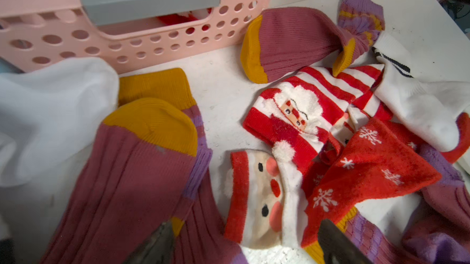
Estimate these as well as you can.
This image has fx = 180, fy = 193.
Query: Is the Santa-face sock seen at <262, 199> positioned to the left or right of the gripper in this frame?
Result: right
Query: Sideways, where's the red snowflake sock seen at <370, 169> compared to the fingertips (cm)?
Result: right by 11.2 centimeters
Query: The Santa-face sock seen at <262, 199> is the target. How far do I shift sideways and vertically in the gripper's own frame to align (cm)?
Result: right by 1.6 centimeters; down by 3.2 centimeters
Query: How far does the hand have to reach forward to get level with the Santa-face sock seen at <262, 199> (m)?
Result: approx. 0.046 meters
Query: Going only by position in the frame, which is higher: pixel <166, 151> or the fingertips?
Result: pixel <166, 151>
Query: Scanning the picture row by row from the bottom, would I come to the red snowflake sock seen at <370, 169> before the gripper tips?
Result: no
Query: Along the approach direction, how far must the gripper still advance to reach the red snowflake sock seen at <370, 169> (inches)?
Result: approx. 2.5 inches
